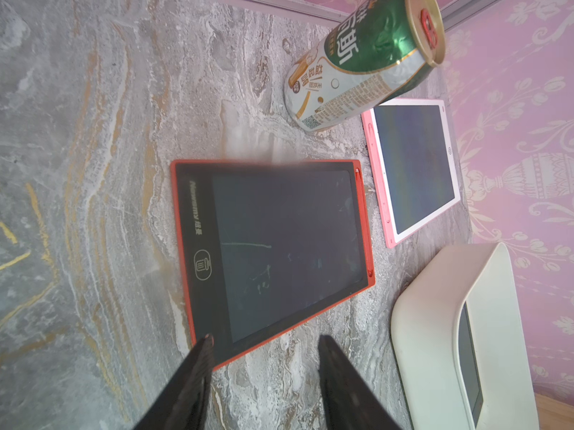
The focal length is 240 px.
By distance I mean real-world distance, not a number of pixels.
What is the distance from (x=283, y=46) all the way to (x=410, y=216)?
0.279 metres

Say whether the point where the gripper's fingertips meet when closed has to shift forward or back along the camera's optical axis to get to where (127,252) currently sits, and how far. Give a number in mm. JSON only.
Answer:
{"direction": "forward", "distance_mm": 48}

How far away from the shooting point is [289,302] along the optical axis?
0.220 meters

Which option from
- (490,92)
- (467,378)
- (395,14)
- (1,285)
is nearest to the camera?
(1,285)

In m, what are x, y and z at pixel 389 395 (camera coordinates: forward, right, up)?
(0.318, 0.126, -0.211)

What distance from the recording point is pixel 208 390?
8.8cm

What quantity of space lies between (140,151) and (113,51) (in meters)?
0.061

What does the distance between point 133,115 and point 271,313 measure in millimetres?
174

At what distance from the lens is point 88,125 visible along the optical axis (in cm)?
13.3

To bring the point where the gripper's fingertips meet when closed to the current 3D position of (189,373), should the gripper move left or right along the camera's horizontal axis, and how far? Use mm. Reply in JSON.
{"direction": "left", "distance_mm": 21}

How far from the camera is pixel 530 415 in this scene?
17.99 inches

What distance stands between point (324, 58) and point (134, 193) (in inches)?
6.44

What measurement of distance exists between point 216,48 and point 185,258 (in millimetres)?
159

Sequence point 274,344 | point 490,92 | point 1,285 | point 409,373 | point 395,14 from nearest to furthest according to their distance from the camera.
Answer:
point 1,285
point 395,14
point 274,344
point 409,373
point 490,92

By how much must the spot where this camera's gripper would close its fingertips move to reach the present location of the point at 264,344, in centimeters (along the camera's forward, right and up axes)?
(10.5, -1.1, -5.1)

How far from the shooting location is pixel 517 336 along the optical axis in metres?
0.444

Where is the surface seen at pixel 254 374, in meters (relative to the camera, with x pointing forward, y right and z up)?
(0.197, -0.027, -0.122)

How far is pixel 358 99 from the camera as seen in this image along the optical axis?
0.188m

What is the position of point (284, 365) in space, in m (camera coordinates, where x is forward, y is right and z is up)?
(0.216, -0.004, -0.125)

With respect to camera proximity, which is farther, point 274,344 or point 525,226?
point 525,226

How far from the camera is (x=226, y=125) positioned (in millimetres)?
193

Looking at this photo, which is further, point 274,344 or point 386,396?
point 386,396

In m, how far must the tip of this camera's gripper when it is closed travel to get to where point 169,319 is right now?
0.096

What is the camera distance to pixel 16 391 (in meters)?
0.109

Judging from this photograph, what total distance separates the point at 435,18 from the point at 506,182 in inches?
19.61

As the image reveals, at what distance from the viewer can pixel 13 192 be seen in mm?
112

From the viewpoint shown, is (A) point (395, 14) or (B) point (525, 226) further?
(B) point (525, 226)
